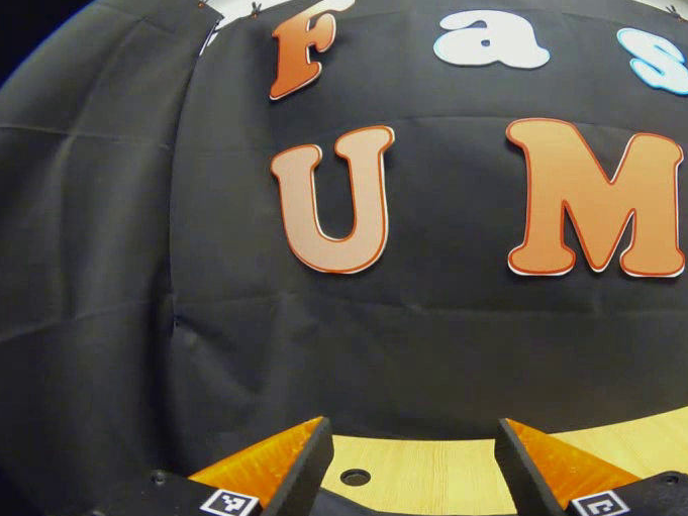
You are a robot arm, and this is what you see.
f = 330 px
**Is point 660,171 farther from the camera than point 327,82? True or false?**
False.

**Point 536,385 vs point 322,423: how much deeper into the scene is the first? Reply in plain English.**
The distance from the camera to point 536,385 minus the distance to point 322,423 comes out to 12.1 inches.

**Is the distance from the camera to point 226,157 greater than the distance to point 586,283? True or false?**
True.

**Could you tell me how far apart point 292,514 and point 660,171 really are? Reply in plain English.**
Measured in 3D, the distance from point 292,514 to point 660,171 is 25.0 inches.

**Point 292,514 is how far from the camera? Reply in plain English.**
Point 292,514 is at a depth of 2.8 inches.

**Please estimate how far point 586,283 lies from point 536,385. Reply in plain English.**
The estimated distance from point 536,385 to point 586,283 is 8.7 inches.

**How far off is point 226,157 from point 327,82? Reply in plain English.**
Point 327,82 and point 226,157 are 10.3 inches apart.

